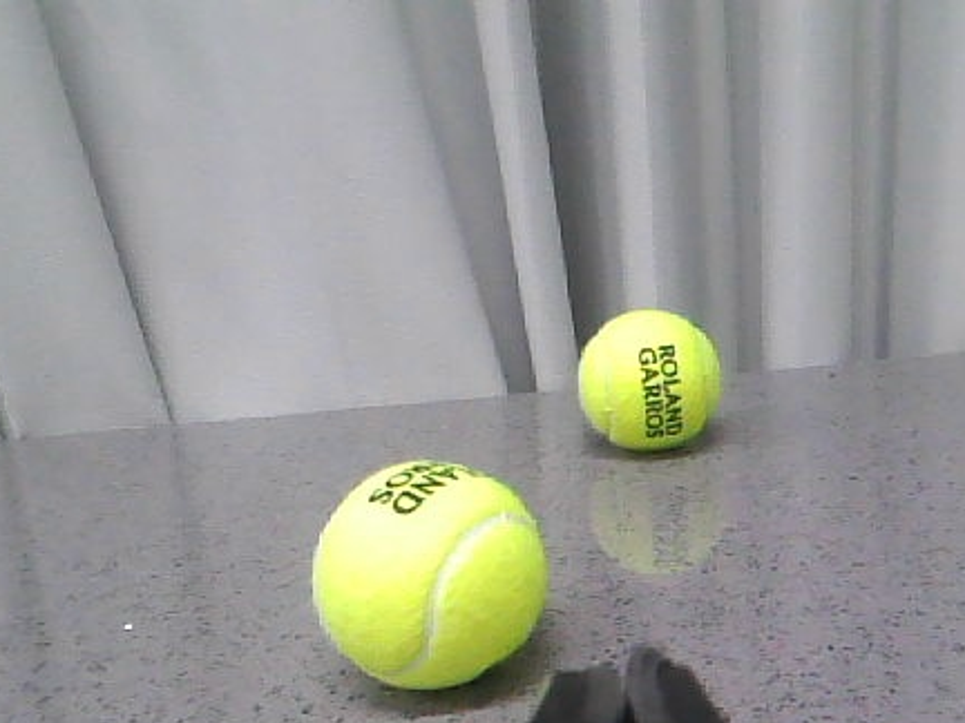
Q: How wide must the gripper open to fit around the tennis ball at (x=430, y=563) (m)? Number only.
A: 0.067
